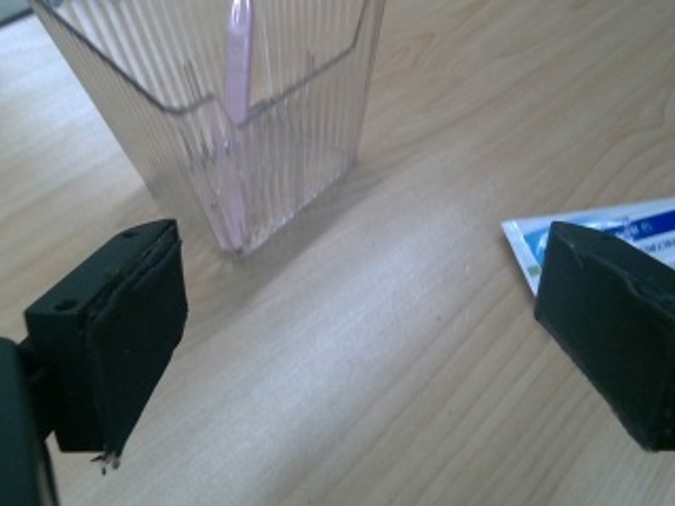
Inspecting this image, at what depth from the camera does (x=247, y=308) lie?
22.3 centimetres

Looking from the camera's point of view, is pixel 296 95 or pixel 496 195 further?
pixel 496 195

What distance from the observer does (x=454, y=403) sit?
0.662 ft

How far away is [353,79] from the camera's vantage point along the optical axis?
0.21 meters

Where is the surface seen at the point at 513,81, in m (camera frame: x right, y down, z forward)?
(0.119, -0.117, 0.310)

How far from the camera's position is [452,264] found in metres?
0.24

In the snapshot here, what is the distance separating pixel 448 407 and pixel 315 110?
0.14 metres

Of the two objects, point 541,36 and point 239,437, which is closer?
point 239,437

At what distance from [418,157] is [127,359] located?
23.0 centimetres

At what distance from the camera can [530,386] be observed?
20.6 cm

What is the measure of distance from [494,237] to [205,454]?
6.96 inches

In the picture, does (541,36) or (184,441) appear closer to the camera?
(184,441)

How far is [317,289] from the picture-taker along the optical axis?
0.23 meters

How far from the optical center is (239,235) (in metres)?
0.22

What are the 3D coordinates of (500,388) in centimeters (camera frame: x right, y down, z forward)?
(7.3, 6.1, 20.6)

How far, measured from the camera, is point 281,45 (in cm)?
26.2

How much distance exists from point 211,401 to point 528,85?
278mm
